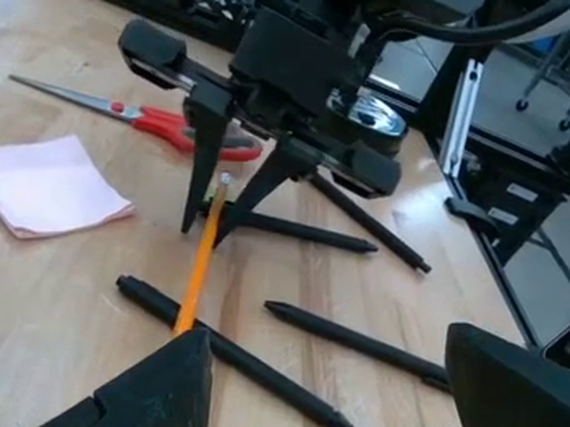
Input: With a depth crop keeping only points farther than some threshold, which of the orange pencil at <188, 309> or the red-handled scissors at <149, 118> could be kept while the other is removed? Format: JSON
Output: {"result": "the red-handled scissors"}
Input: Suppose a depth sensor's output is colored so far things are bright and near things are dark. Which of the red-handled scissors at <149, 118> or the orange pencil at <188, 309> shows up brighter? Format: JSON
Output: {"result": "the red-handled scissors"}
